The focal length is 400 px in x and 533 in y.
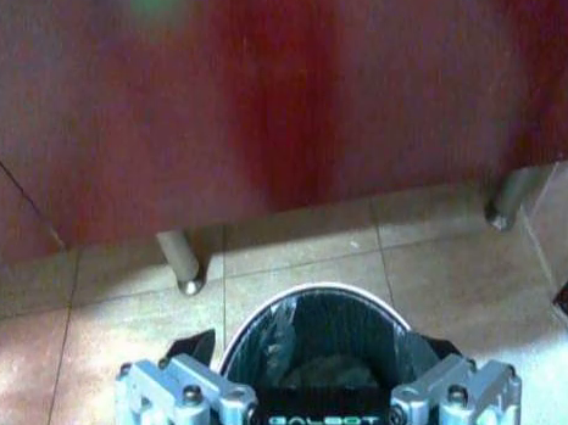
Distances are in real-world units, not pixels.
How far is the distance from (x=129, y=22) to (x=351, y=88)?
23.6 cm

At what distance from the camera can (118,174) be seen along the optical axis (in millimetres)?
499

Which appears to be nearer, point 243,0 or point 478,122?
point 243,0

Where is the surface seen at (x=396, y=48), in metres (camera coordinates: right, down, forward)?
(0.120, -0.132, 0.423)

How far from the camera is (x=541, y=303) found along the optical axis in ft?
2.17

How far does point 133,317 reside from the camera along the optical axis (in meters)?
0.75

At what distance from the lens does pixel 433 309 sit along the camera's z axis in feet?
2.24

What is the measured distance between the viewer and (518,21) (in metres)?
0.42

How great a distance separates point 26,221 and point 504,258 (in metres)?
0.77

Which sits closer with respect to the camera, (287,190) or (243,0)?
(243,0)

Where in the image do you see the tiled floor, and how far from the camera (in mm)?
[6,365], 736 mm

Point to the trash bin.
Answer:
(317,334)

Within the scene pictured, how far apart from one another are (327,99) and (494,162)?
274 mm

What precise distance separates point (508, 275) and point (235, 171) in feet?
1.68

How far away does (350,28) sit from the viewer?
0.40 meters

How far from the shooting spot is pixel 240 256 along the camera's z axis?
0.78m

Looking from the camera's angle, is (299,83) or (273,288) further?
(273,288)

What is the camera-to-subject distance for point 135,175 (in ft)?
1.65

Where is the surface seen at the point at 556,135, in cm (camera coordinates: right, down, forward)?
(37.3, -7.9, 53.6)
